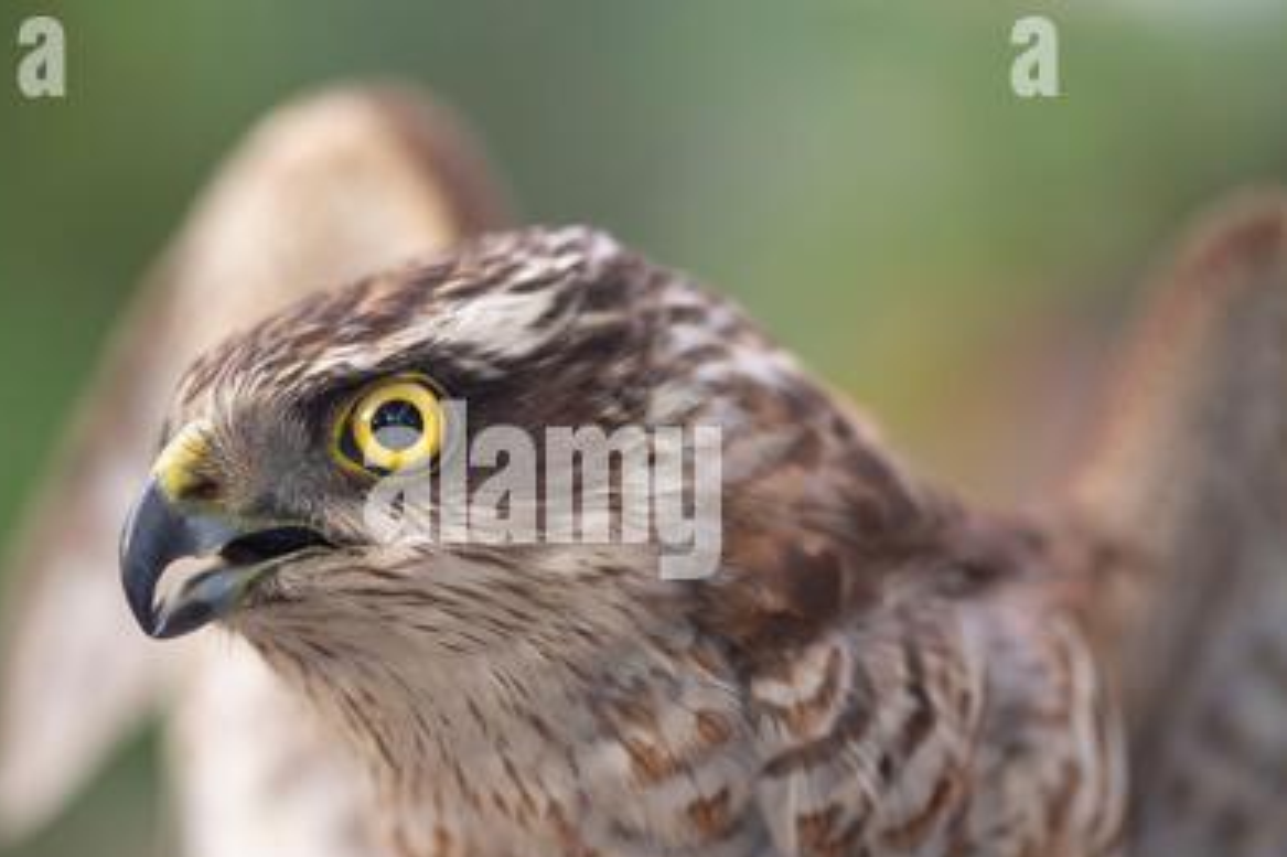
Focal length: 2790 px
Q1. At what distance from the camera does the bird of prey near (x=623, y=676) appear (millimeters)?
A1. 259

